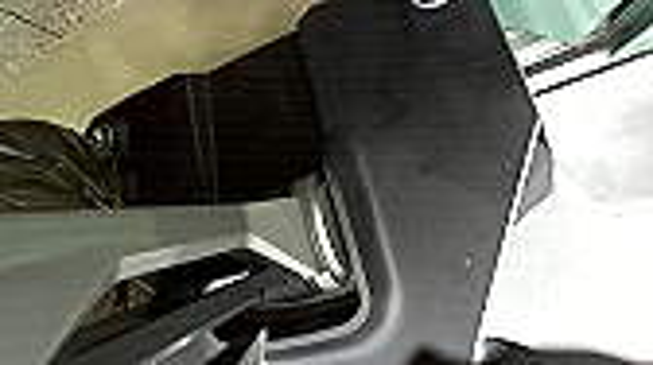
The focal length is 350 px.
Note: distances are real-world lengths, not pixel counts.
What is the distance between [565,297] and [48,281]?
0.71 m

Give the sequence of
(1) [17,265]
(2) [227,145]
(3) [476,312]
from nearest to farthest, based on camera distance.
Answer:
(1) [17,265] → (3) [476,312] → (2) [227,145]

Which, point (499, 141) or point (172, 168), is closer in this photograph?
point (499, 141)

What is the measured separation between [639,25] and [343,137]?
1.617 ft

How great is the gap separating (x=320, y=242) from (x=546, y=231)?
1.591 ft

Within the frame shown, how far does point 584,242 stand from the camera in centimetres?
58.3

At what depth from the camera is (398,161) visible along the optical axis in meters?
0.40

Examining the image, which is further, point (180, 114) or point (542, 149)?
point (180, 114)

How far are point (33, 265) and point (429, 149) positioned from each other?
351 millimetres

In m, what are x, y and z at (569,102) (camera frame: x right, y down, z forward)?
(0.408, -0.134, 0.586)

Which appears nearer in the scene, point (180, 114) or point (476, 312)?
point (476, 312)

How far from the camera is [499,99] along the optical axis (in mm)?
377

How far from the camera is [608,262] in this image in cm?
57.5

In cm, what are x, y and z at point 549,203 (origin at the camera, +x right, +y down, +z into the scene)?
(39.7, 3.7, 62.0)

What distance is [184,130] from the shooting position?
0.52m

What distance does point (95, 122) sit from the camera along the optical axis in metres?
0.57

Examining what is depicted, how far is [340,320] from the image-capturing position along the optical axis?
37.3cm

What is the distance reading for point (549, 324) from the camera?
0.60m

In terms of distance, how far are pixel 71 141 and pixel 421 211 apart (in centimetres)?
36.0

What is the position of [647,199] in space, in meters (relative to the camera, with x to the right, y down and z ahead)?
(0.515, 0.028, 0.560)

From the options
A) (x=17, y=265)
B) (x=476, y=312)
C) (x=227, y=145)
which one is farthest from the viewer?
(x=227, y=145)

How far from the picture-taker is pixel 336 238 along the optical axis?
1.178 ft

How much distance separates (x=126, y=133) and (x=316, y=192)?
0.38 metres
